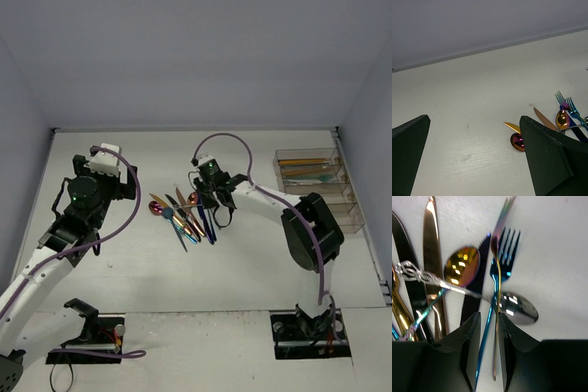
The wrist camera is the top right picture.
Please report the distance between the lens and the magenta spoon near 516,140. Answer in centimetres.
40.2
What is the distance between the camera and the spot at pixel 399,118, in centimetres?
49.3
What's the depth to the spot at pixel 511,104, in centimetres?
47.4
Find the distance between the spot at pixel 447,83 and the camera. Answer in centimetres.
54.7
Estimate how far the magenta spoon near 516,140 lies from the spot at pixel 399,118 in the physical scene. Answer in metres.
0.373
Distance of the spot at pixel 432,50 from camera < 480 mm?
Nope
